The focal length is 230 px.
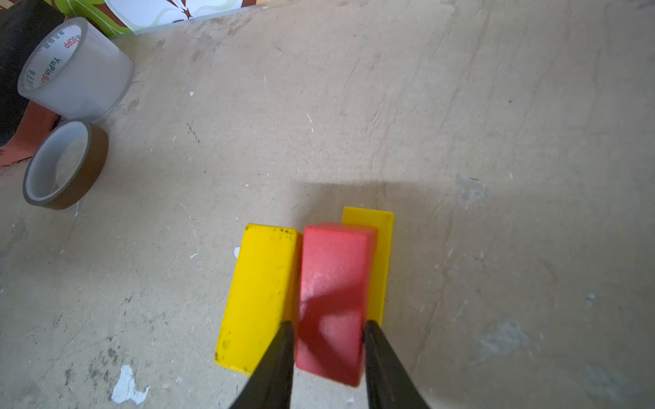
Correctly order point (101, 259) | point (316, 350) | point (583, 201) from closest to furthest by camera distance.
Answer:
point (316, 350), point (583, 201), point (101, 259)

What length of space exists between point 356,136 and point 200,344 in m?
0.165

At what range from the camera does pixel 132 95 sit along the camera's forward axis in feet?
0.843

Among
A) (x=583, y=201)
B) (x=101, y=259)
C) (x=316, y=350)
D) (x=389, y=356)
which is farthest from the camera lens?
(x=101, y=259)

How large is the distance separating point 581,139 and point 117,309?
1.052 feet

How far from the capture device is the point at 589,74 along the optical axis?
13.2cm

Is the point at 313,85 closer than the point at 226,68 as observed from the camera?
Yes

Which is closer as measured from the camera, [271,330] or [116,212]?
[271,330]

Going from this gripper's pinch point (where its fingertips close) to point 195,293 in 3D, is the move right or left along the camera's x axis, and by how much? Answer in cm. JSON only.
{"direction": "left", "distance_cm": 9.1}

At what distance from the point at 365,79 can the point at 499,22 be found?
0.095 metres

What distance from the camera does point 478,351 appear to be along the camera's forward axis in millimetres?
110

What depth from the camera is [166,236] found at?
0.184m

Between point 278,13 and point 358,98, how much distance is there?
137 mm

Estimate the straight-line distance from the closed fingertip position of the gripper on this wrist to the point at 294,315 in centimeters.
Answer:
1.6

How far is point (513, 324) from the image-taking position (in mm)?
109

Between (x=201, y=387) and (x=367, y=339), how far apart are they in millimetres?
123

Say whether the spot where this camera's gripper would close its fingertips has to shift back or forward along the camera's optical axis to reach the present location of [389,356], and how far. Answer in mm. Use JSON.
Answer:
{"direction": "back", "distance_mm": 23}

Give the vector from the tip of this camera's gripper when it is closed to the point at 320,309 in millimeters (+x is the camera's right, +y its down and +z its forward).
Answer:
(-2, -9, 0)

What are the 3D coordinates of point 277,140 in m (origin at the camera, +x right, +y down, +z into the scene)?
(-0.039, -0.045, 0.181)

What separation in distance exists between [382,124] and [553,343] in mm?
139

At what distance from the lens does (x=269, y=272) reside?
0.336 feet

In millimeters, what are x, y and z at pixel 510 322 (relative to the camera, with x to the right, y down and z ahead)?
(87, 53, 110)

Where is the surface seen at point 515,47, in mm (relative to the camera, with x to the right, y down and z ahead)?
(122, -94, 150)

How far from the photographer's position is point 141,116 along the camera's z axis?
24.1 centimetres

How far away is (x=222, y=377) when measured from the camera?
0.456ft

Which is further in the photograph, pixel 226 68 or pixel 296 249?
pixel 226 68

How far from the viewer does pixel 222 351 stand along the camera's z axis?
0.098 metres
